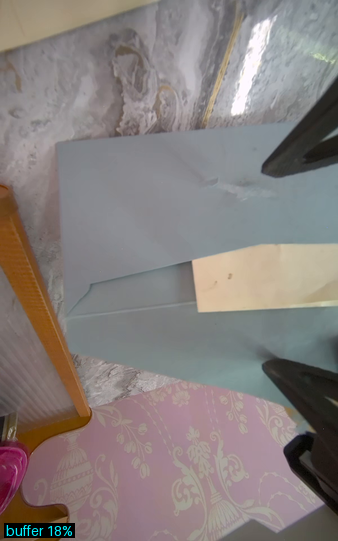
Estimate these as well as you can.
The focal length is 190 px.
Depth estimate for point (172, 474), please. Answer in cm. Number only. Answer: 44.3
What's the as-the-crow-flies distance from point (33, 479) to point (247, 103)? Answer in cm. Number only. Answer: 71.1
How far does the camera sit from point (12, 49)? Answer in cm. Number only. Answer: 9.4
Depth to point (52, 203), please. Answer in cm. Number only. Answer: 14.4
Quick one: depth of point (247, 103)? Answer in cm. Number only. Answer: 13.9
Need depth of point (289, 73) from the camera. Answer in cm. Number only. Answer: 13.5
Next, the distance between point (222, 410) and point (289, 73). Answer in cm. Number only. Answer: 69.7
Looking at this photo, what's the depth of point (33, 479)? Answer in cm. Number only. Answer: 40.8
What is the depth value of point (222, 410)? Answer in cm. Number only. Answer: 55.4
